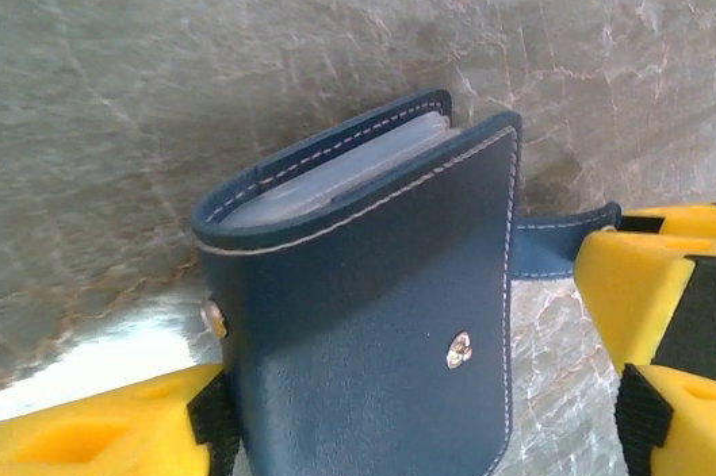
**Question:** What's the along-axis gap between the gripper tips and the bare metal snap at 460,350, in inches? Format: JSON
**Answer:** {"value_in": 1.1}

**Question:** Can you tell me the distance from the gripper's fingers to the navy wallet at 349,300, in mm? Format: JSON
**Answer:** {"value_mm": 21}

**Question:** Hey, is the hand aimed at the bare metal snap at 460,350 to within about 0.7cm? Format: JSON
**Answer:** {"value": false}

